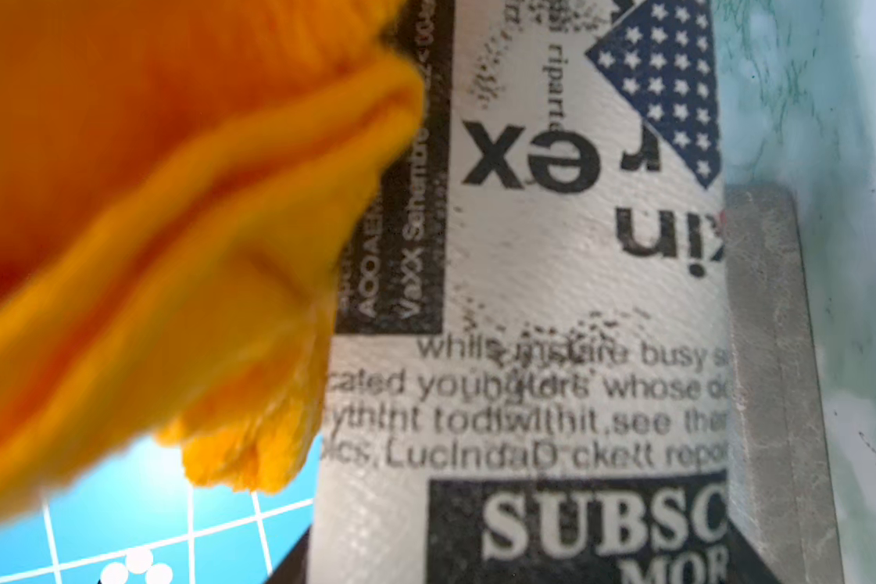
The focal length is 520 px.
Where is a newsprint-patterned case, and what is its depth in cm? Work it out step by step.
Location: (549, 271)
Edge pixels: (346, 270), (725, 279)
Size in pixels = √((725 - 346)² + (279 - 270)²) = 379 px
Physical size ≈ 5.2 cm
Distance = focal length · physical size / size in pixels = 520 · 5.2 / 379 = 7.1 cm
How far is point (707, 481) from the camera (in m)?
0.069
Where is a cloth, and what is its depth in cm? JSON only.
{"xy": [21, 150], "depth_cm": 4.9}
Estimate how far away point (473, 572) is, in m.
0.061
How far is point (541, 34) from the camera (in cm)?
7.5
